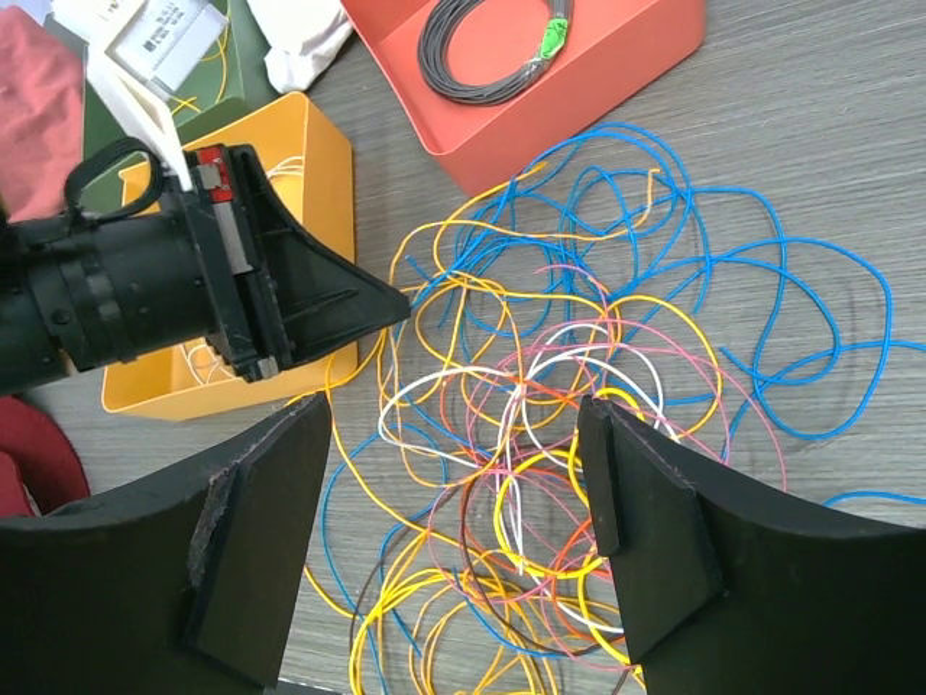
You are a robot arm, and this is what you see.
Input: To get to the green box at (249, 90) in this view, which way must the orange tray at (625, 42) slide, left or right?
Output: left
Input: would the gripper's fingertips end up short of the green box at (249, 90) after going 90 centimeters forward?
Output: no
